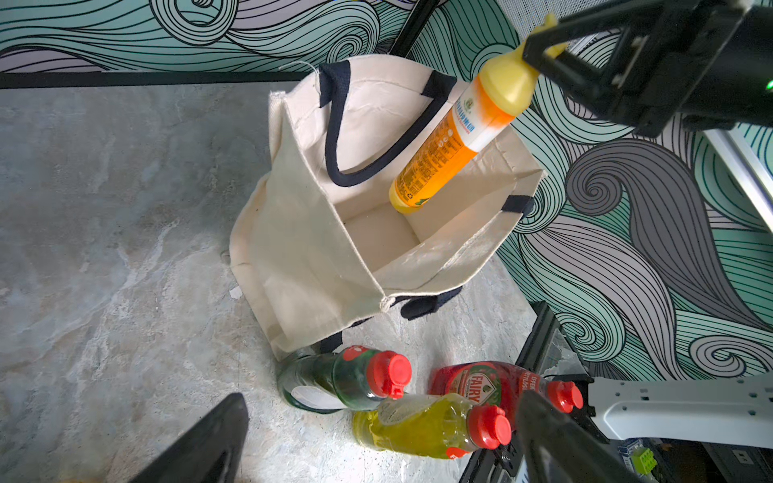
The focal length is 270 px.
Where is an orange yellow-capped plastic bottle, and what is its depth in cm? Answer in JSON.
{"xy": [497, 96], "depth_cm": 23.8}
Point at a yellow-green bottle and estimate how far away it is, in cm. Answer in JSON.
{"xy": [439, 426], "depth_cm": 25.6}
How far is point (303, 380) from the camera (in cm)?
25.4
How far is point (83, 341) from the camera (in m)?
0.26
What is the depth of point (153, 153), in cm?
35.6
